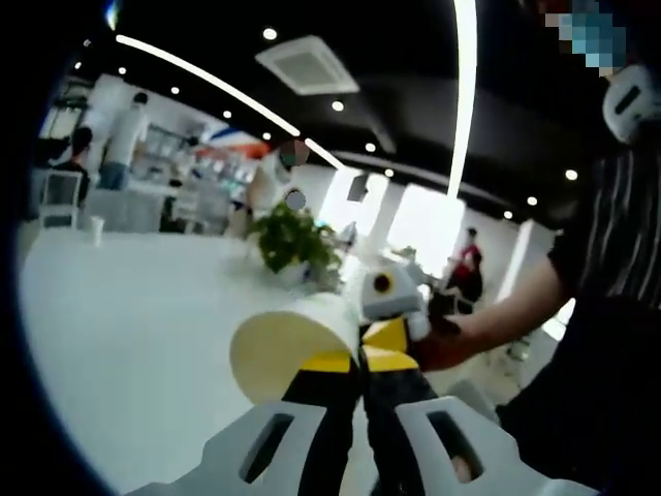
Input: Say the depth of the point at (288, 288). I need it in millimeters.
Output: About 826 millimeters
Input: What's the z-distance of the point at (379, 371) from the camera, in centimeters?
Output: About 8.4 centimeters
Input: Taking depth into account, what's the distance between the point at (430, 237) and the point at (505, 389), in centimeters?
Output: About 382.8 centimeters
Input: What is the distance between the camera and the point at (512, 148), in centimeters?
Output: About 224.9 centimeters
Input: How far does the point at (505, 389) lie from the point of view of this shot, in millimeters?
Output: About 1707 millimeters
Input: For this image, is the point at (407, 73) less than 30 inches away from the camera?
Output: No
